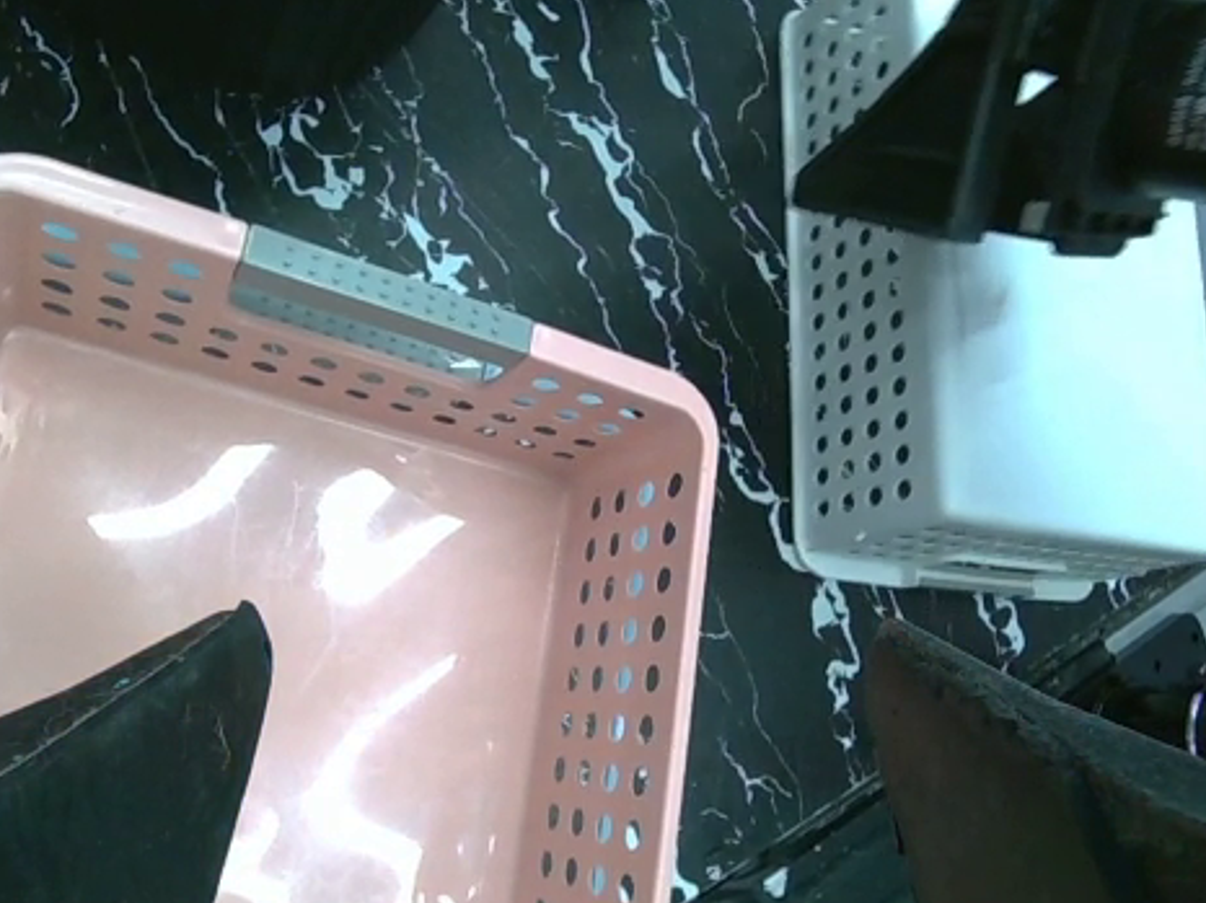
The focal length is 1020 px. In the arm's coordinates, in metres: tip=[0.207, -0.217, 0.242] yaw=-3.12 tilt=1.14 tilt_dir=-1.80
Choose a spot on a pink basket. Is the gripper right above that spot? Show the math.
Pink basket: at (146, 415)
Where the gripper would land: (256, 688)
Error right in the picture ≈ -0.045 m
Error up in the picture ≈ 0.082 m
Picture right, in the arm's axes = (cos(yaw), sin(yaw)) = (cos(-3.12), sin(-3.12)) = (-1.000, -0.022)
Picture up, in the arm's axes = (-sin(yaw), cos(yaw)) = (0.022, -1.000)
Move = error right · picture right + error up · picture up = -0.045 · (-1.000, -0.022) + 0.082 · (0.022, -1.000) = (0.047, -0.081) m
Goal = tip + move = (0.207, -0.217) + (0.047, -0.081) = (0.254, -0.298) m
Length of the move = √(0.047² + (-0.081)²) = 0.094 m
Lined up (within 0.02 m)? 0.094 ≥ 0.02, so no
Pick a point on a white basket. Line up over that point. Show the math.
White basket: at (1010, 423)
Where the gripper would land: (256, 688)
Error right in the picture ≈ 0.276 m
Error up in the picture ≈ 0.110 m
Picture right, in the arm's axes = (cos(yaw), sin(yaw)) = (cos(-3.12), sin(-3.12)) = (-1.000, -0.022)
Picture up, in the arm's axes = (-sin(yaw), cos(yaw)) = (0.022, -1.000)
Move = error right · picture right + error up · picture up = 0.276 · (-1.000, -0.022) + 0.110 · (0.022, -1.000) = (-0.274, -0.116) m
Goal = tip + move = (0.207, -0.217) + (-0.274, -0.116) = (-0.067, -0.333) m
Length of the move = √((-0.274)² + (-0.116)²) = 0.298 m
Lined up already (within 0.02 m)? 0.298 ≥ 0.02, so no
